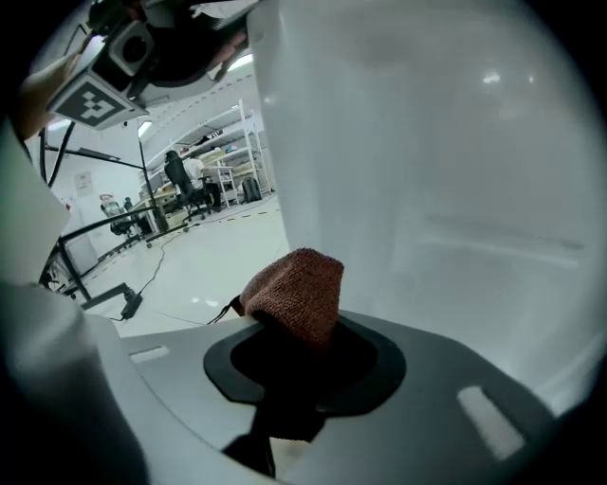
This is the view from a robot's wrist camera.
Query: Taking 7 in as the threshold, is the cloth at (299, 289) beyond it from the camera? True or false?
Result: False
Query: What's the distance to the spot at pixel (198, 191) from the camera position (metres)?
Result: Around 1.908 m
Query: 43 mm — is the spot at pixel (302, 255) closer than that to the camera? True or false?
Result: False
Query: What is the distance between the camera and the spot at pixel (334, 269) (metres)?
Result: Around 0.091 m
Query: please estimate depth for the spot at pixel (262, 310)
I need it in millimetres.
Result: Around 80 mm
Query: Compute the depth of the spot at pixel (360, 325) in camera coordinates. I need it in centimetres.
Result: Around 7.0 cm
